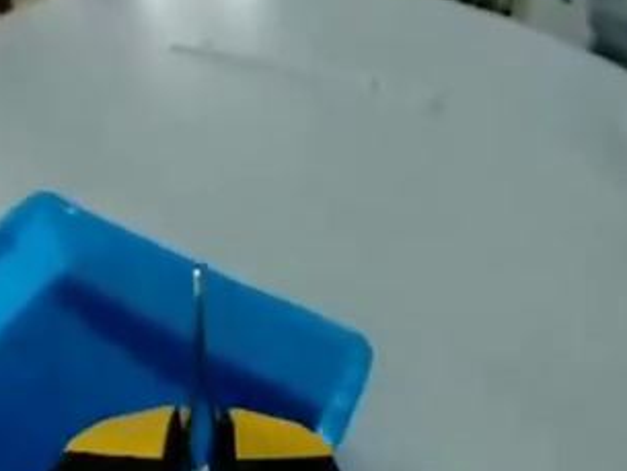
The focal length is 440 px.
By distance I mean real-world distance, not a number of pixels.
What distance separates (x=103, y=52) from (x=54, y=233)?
351mm

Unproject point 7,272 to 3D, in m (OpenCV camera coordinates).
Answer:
(-0.138, 0.020, 0.164)

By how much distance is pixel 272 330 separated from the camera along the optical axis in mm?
162

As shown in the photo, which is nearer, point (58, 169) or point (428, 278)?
point (428, 278)

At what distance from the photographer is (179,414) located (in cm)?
9.6

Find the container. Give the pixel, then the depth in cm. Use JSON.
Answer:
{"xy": [112, 237], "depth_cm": 17.0}

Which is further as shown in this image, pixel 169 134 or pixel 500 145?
pixel 500 145

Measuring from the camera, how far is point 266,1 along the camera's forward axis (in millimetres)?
624

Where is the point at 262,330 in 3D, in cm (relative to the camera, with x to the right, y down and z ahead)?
(-1.9, 3.6, 16.5)

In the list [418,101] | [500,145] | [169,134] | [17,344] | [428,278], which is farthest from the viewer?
[418,101]

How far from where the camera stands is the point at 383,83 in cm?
43.1

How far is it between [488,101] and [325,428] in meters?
0.41

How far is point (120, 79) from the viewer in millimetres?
384

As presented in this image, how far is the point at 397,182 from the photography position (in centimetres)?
31.0

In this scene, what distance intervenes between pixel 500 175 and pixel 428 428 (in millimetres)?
225

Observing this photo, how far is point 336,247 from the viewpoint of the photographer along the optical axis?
0.842 ft

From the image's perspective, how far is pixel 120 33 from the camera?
0.48 metres

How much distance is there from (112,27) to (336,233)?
18.15 inches
